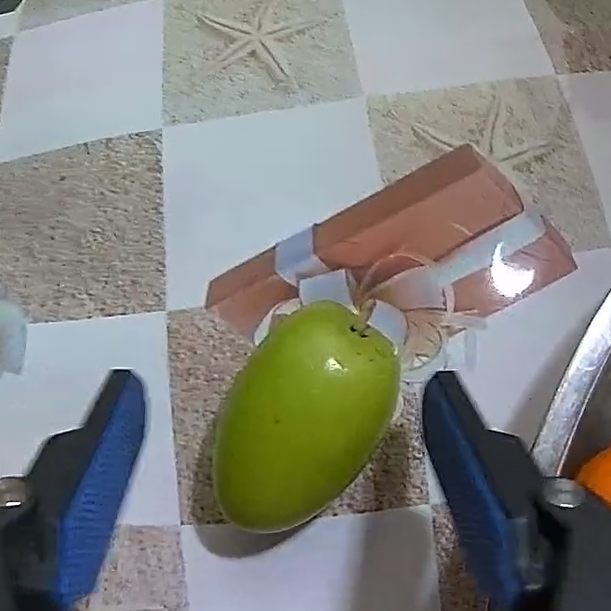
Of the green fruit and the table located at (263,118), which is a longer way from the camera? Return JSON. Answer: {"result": "table"}
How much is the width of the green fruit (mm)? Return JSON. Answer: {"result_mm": 35}
